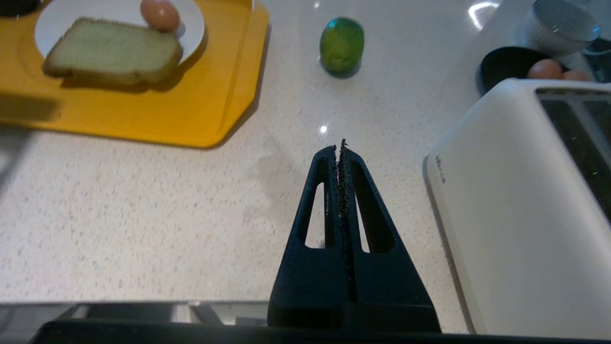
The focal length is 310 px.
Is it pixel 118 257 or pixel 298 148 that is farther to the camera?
pixel 298 148

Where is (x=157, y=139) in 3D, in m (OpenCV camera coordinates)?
(-0.171, -0.037, 0.347)

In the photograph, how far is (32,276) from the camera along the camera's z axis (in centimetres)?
27.4

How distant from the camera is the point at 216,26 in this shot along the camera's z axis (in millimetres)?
460

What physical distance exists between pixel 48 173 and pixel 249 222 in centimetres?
21.8

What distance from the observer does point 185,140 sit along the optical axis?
0.351 m

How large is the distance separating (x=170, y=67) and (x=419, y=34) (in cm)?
40.6

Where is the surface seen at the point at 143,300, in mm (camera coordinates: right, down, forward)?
(-151, 118, 279)

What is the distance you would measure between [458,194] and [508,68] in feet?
1.052

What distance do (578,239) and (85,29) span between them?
0.539 m

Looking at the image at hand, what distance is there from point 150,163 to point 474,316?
372mm

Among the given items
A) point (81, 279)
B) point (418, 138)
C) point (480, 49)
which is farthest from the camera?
point (480, 49)

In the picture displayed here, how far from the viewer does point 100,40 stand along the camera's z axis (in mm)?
372

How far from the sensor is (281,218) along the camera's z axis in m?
0.336

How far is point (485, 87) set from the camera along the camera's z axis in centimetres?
46.6

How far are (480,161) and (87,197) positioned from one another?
39.2cm

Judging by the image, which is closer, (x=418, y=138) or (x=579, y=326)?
(x=579, y=326)

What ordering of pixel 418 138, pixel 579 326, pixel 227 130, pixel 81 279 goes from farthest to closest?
pixel 418 138 → pixel 227 130 → pixel 81 279 → pixel 579 326

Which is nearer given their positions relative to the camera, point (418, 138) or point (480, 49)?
point (418, 138)

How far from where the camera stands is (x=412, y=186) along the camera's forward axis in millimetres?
381

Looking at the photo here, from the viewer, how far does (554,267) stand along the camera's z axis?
0.215 m

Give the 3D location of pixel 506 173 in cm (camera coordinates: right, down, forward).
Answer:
(16.6, 0.1, 25.5)

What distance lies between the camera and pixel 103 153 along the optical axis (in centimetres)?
33.9
